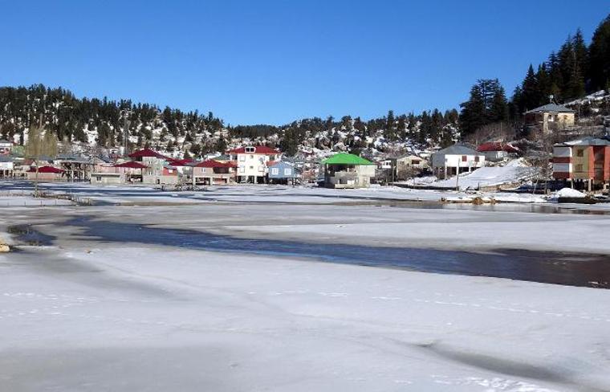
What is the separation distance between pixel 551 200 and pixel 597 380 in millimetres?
58690

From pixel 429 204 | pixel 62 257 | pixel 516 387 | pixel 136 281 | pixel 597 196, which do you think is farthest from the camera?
pixel 597 196

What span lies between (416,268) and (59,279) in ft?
29.8

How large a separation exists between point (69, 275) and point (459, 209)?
36.9m

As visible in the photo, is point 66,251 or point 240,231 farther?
point 240,231

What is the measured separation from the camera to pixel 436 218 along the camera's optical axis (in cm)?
3550

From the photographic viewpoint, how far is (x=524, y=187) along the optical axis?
7981 centimetres

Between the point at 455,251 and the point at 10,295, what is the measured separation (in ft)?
46.0

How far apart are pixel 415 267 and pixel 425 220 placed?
18037 millimetres

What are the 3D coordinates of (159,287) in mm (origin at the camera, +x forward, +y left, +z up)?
(12953, 3171, -1983)

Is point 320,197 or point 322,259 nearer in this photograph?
point 322,259

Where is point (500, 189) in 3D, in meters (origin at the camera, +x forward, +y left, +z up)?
(79.31, -26.04, 0.91)

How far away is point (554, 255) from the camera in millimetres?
19391

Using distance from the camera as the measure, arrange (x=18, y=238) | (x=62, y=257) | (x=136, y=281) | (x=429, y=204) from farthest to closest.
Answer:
1. (x=429, y=204)
2. (x=18, y=238)
3. (x=62, y=257)
4. (x=136, y=281)

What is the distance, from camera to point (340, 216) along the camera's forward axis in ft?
121

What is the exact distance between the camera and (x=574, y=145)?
71375mm

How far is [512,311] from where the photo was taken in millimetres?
10680

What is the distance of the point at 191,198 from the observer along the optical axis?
59625 millimetres

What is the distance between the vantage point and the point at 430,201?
195ft

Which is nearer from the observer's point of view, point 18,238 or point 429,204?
point 18,238

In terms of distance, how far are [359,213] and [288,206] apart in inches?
368

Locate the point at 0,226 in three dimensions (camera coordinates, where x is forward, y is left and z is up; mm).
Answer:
(27938, 14298, -1413)

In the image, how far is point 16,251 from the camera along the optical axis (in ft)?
61.3
